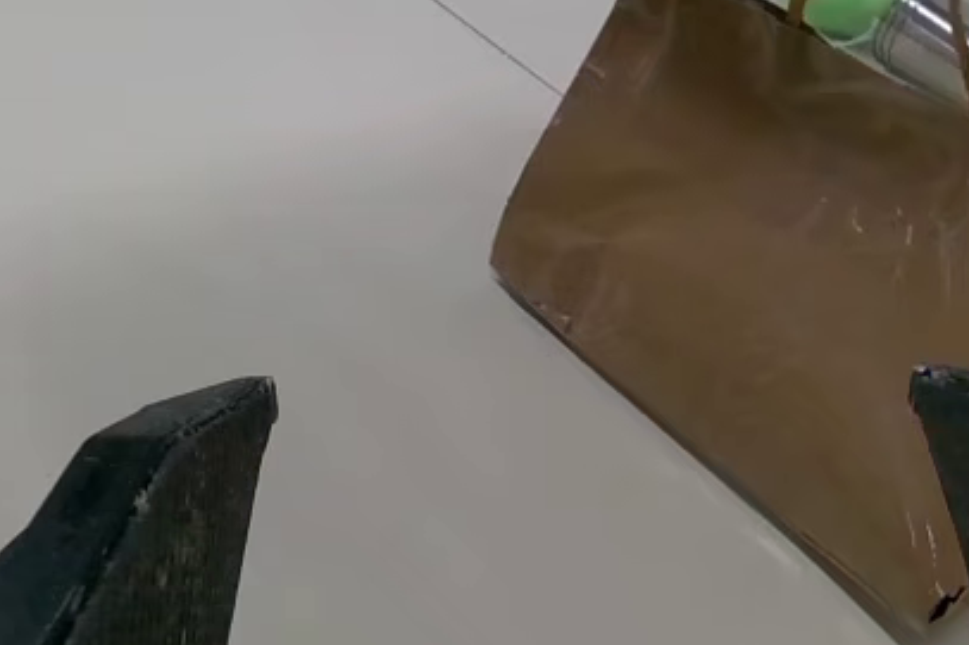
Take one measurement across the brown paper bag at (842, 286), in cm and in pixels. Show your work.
Physical size: about 12.6 cm
Edges: (736, 486), (942, 102)
Apparent size = sqrt((942 - 736)^2 + (486 - 102)^2) = 436 px
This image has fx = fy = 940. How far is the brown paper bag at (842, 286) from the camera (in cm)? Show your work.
Depth = focal length * physical size / apparent size = 940 * 12.6 / 436 = 27.2 cm
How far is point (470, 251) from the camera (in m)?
0.378
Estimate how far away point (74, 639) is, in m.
0.060
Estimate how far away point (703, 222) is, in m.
0.298
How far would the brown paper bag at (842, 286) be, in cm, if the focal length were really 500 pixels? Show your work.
Depth = focal length * physical size / apparent size = 500 * 12.6 / 436 = 14.4 cm
